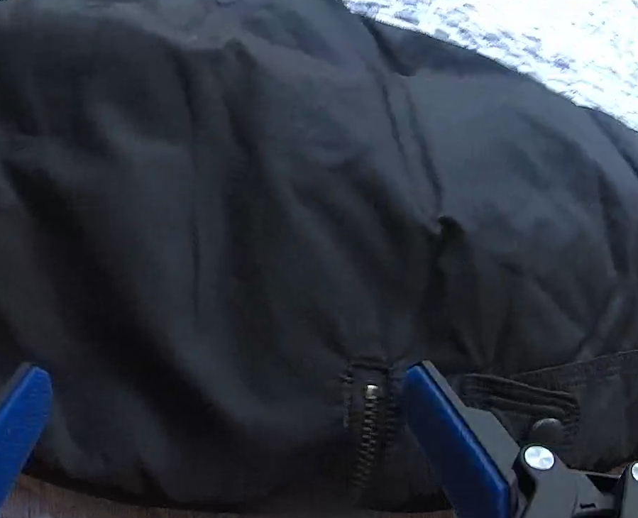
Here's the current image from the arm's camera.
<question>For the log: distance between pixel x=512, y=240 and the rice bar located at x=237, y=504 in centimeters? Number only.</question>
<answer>not in this picture</answer>
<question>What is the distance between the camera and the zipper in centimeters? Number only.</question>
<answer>12.8</answer>
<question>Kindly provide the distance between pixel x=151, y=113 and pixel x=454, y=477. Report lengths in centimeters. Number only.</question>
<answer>15.1</answer>
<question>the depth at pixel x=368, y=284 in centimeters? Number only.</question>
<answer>14.3</answer>
